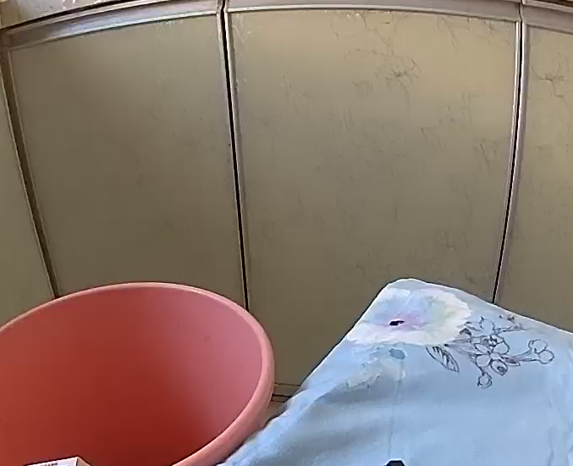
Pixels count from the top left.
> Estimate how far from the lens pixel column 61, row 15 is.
Depth: 709 millimetres.
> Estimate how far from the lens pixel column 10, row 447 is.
Depth: 328 millimetres.
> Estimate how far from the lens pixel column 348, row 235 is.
Depth: 778 millimetres.
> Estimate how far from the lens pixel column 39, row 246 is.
Depth: 879 millimetres.
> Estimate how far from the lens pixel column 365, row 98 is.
Depth: 693 millimetres.
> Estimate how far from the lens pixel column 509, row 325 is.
Depth: 333 millimetres.
